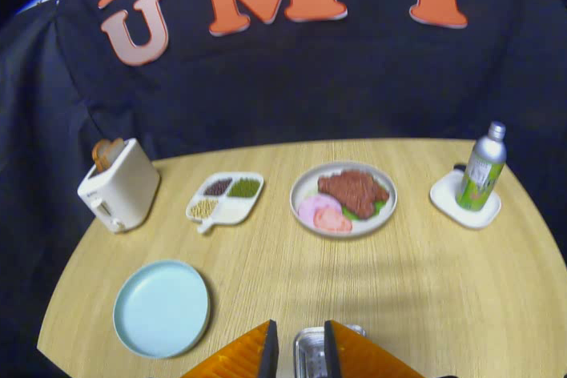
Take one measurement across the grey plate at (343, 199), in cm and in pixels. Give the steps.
Actual span ≈ 20.3 cm
Opposite edges: (290, 199), (396, 199)
Span in the image = 396 - 290 = 106 px
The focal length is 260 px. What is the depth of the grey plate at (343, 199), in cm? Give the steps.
Distance = focal length · actual span / span in the image = 260 · 20.3 / 106 = 49.8 cm
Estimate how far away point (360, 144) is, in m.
0.658
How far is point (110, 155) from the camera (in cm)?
48.5
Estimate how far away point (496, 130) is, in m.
0.310
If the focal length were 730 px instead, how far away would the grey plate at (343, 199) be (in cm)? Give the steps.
Distance = focal length · actual span / span in the image = 730 · 20.3 / 106 = 139.8 cm
